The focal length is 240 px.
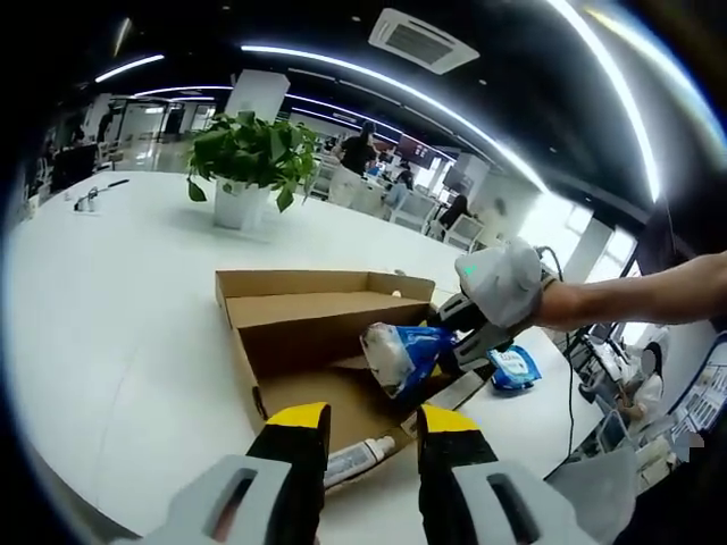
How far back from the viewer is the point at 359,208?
296.0 centimetres

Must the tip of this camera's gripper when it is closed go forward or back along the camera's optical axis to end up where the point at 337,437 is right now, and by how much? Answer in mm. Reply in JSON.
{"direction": "forward", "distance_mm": 98}

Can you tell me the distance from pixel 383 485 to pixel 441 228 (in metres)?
3.335

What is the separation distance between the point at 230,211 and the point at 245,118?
22.8 centimetres

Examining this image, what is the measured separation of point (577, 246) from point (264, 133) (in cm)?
509.2

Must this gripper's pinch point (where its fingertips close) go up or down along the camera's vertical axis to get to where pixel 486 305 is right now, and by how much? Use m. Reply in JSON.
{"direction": "up", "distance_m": 0.041}

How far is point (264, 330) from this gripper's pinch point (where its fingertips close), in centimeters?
13.1

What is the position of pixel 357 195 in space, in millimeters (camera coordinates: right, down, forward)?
(-215, -1257, 2847)

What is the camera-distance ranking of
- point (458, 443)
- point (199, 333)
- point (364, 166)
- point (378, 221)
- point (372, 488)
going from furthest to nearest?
point (364, 166) → point (378, 221) → point (199, 333) → point (372, 488) → point (458, 443)

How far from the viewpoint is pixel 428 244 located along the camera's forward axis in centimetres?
111.5

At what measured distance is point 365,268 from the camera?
0.608m

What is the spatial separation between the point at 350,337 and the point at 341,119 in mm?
6517

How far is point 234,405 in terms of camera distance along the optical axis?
0.667 feet

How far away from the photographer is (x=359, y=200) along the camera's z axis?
2.894m

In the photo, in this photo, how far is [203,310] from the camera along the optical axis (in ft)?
0.931

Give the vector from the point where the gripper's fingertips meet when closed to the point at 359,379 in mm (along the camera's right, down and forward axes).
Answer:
(-17, 63, 181)

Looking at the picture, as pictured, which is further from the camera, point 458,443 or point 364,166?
point 364,166

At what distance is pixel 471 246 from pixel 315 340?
128.15 inches

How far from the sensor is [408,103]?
3.703m

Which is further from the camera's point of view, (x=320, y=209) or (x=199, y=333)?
(x=320, y=209)

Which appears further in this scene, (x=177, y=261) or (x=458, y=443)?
(x=177, y=261)

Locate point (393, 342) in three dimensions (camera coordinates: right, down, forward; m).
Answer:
(0.021, 0.051, 0.256)

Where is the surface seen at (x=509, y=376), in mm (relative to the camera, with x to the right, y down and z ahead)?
(253, 152, 379)

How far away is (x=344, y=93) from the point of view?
152.98 inches

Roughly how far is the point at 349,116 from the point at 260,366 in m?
6.521

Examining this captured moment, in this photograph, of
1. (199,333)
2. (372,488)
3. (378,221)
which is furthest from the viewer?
(378,221)

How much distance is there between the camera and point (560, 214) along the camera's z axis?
3.591 m
